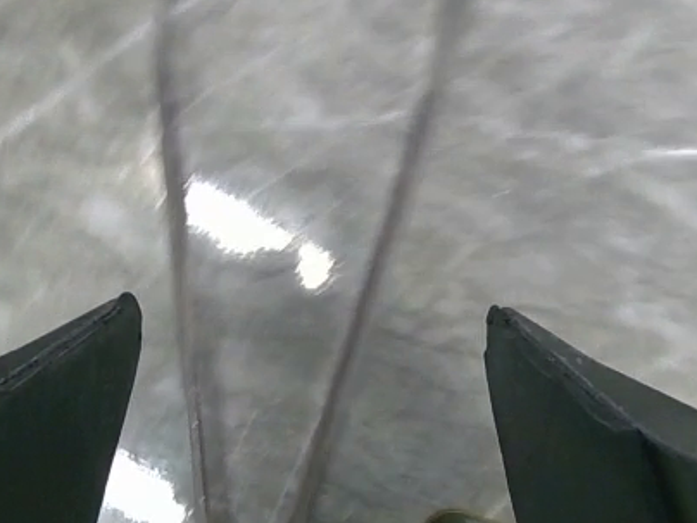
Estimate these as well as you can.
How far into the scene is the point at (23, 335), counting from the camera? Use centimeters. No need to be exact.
25
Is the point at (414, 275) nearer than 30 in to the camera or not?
yep
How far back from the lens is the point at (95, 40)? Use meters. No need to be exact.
0.25
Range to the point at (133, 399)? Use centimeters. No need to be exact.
25
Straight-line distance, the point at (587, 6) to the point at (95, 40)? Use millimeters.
198
